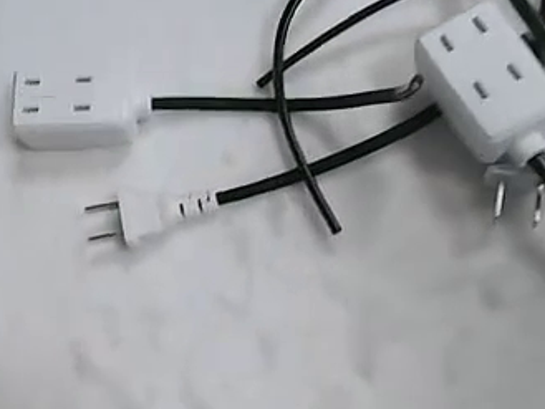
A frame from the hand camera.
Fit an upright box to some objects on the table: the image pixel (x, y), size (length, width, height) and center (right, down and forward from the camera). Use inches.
1. white electrical plug: [81, 110], [2.0, 1.1, 0.9], [-3.0, -1.5, 12.1] in

